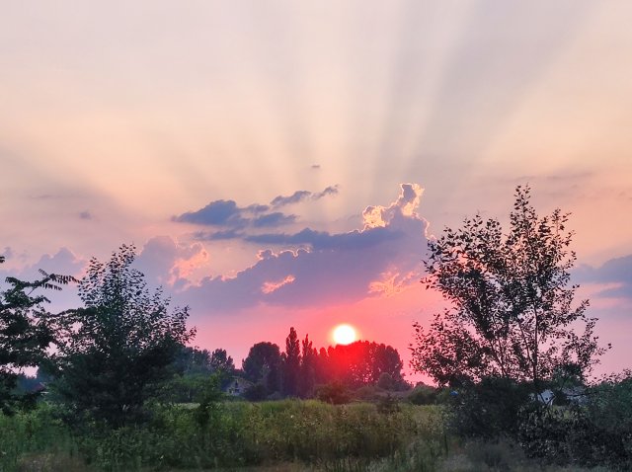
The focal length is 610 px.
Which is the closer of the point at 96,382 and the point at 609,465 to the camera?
the point at 609,465

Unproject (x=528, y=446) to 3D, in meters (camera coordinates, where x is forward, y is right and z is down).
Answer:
(16.92, 5.94, 5.88)

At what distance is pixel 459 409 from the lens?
738 inches

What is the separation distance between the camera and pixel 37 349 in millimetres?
20281

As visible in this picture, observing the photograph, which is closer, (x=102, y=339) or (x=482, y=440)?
(x=482, y=440)

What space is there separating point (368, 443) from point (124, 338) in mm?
9386

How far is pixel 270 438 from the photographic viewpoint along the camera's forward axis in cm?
2139

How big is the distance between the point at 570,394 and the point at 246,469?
10.3 meters

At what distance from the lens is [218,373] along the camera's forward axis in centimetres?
2405

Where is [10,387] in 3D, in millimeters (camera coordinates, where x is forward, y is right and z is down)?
(19047, -9602, 4762)

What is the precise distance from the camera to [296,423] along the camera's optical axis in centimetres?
2314

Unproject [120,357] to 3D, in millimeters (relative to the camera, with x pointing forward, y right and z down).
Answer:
(21141, -6801, 4253)

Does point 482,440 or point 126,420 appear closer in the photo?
point 482,440

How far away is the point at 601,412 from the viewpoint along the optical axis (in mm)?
17125

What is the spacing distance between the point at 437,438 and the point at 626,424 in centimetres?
591

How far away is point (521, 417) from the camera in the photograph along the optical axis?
18.1 metres

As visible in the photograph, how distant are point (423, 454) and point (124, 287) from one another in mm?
12359

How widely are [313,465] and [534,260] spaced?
9295mm

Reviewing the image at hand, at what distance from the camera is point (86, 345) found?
71.5 feet

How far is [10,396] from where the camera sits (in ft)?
61.6

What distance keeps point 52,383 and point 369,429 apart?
37.5 ft
